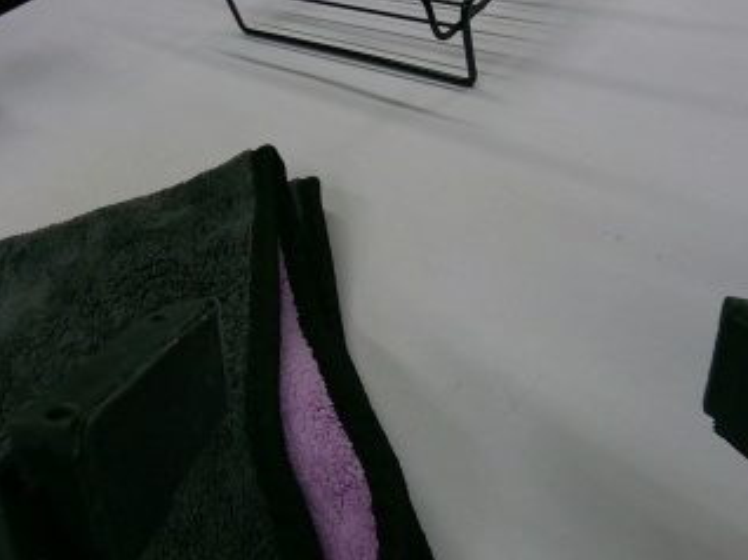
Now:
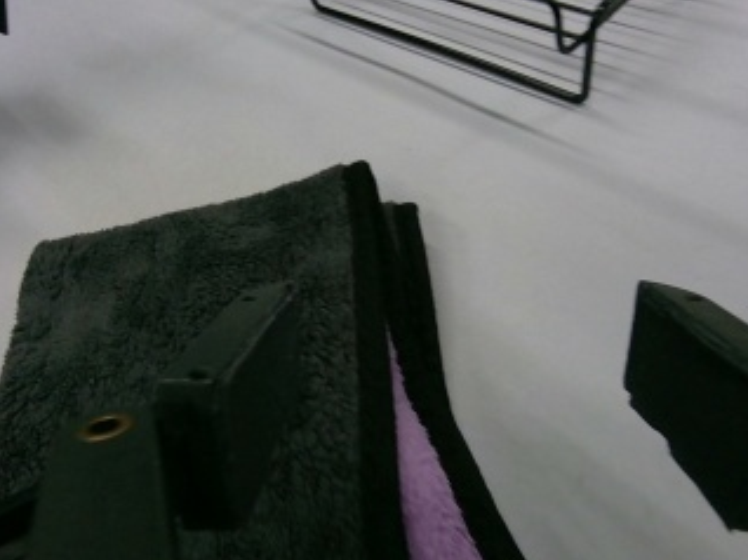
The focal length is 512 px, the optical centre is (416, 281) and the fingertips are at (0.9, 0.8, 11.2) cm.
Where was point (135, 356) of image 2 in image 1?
[65, 326]
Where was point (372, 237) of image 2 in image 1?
[272, 203]
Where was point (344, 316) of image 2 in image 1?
[242, 264]
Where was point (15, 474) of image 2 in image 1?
out of view
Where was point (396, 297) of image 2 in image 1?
[293, 251]
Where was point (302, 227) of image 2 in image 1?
[215, 204]
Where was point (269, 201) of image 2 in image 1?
[188, 187]
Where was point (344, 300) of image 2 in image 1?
[243, 252]
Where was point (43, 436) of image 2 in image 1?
out of view
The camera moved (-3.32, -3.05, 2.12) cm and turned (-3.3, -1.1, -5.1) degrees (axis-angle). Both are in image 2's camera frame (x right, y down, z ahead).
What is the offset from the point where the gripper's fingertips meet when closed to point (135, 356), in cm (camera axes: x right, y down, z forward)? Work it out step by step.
Match in image 1: (65, 326)
Lens distortion: small
Without the rotation = (65, 326) rotated by (3.3, 1.1, 5.1) degrees = (79, 266)
Parallax in y = 266 - 356 = -90 px
Pixels from centre = 266 - 281 = -15 px
Depth = (focal length * move down - pixels from centre * move ahead) / parallax = (512 * (-3.05) - (-15) * 2.12) / (-90) = (-1561.6 - (-31.8)) / (-90) = -1529.8 / (-90) = 17.0 cm
Right of the camera = (x - centre x) * depth / focal length = (135 - 416) * 17.0 / 512 = -9.3 cm
Down from the camera = (y - centre y) * depth / focal length = (356 - 281) * 17.0 / 512 = 2.5 cm
From the fingertips = (right, down, depth) - fingertips = (-9.3, 2.5, 17.0) - (0.9, 0.8, 11.2) = (-10.2, 1.7, 5.8) cm
Would closing now pinch that exact spot? no
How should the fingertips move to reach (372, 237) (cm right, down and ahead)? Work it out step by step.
Match in image 1: (272, 203)
Lens distortion: small
Without the rotation = (272, 203) rotated by (3.3, 1.1, 5.1) degrees = (290, 161)
Parallax in x = 290 - 372 = -82 px
Pixels from centre = 290 - 416 = -126 px
Depth = (focal length * move right - pixels from centre * move ahead) / parallax = (512 * (-3.32) - (-126) * 2.12) / (-82) = (-1699.84 - (-267.12)) / (-82) = -1432.72 / (-82) = 17.5 cm
Right of the camera = (x - centre x) * depth / focal length = (372 - 416) * 17.5 / 512 = -1.5 cm
Down from the camera = (y - centre y) * depth / focal length = (237 - 281) * 17.5 / 512 = -1.5 cm
From the fingertips = (right, down, depth) - fingertips = (-1.5, -1.5, 17.5) - (0.9, 0.8, 11.2) = (-2.4, -2.3, 6.3) cm
Would closing now pinch that exact spot? no
